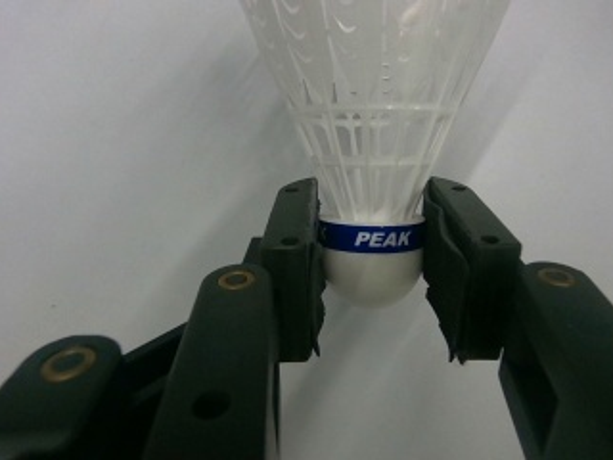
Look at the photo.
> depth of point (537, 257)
13.6 centimeters
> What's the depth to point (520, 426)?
7.0 centimeters
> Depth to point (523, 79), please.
14.2 centimeters
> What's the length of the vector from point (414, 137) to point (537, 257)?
8.9 centimeters
